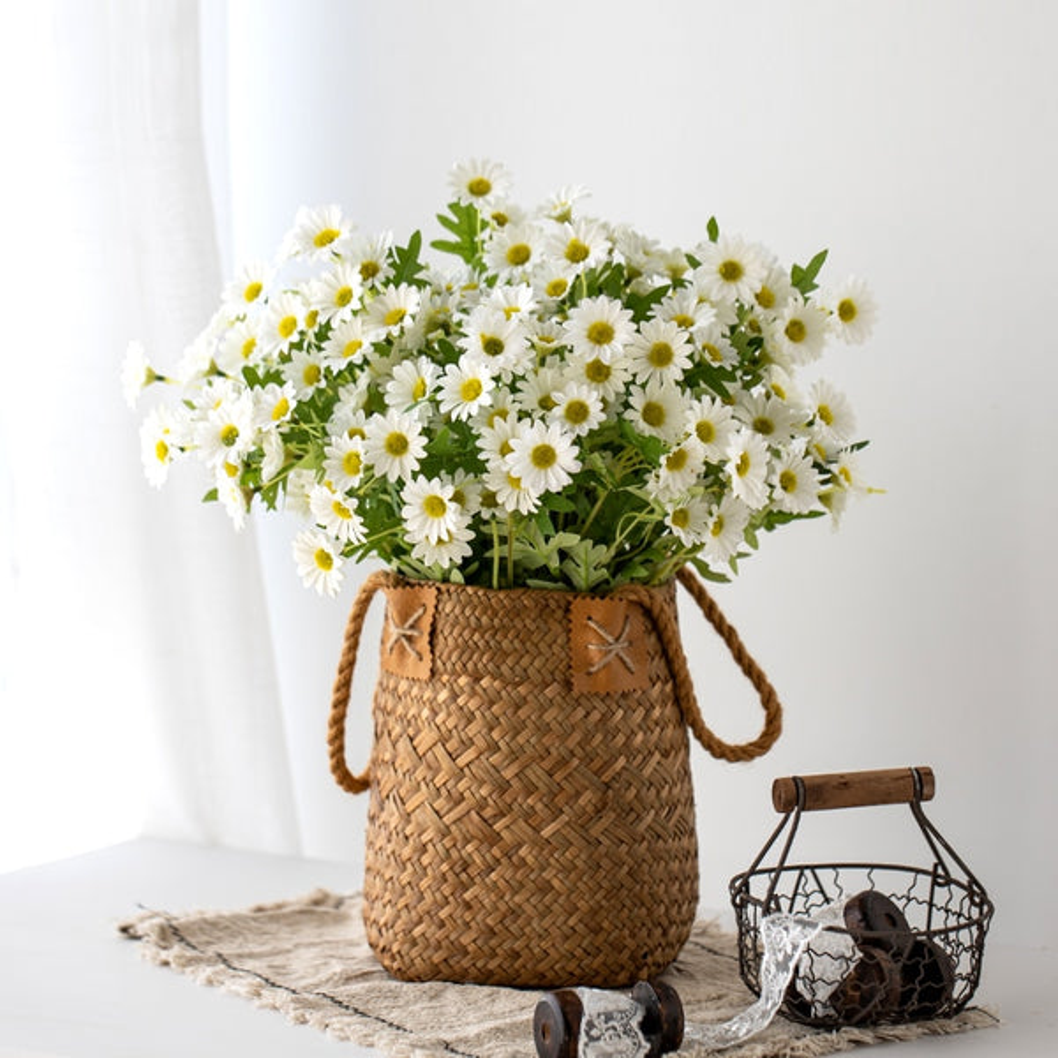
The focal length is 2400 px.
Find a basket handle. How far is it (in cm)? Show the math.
Location: (348, 685)
Endpoints: (339, 785), (372, 573)
Size in pixels = √((372 - 339)² + (785 - 573)²) = 215 px
Actual size ≈ 15.3 cm
Distance = focal length · actual size / size in pixels = 2400 · 15.3 / 215 = 170.8 cm
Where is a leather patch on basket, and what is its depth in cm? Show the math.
Location: (607, 646)
Endpoints: (593, 598), (618, 692)
Size in pixels = √((618 - 593)² + (692 - 598)²) = 97 px
Actual size ≈ 6.3 cm
Distance = focal length · actual size / size in pixels = 2400 · 6.3 / 97 = 155.9 cm
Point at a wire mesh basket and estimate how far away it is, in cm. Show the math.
Location: (866, 914)
Endpoints: (774, 783), (942, 1016)
Size in pixels = √((942 - 774)² + (1016 - 783)²) = 287 px
Actual size ≈ 18.5 cm
Distance = focal length · actual size / size in pixels = 2400 · 18.5 / 287 = 154.7 cm
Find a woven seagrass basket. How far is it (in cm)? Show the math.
Location: (529, 782)
Endpoints: (522, 983), (540, 591)
Size in pixels = √((540 - 522)² + (983 - 591)²) = 392 px
Actual size ≈ 26.0 cm
Distance = focal length · actual size / size in pixels = 2400 · 26.0 / 392 = 159.2 cm
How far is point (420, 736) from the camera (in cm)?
161.2
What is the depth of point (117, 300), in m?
2.073
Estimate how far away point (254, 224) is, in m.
2.261
